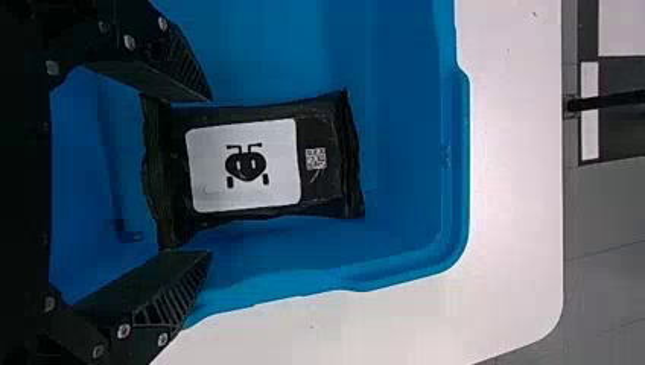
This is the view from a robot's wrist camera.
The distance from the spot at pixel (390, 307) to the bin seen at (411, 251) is 0.098 m.
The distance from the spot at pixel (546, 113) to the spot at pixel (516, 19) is 0.092 m.
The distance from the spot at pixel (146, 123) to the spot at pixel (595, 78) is 1.786 m.
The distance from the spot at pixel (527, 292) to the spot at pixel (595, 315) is 1.677 m.
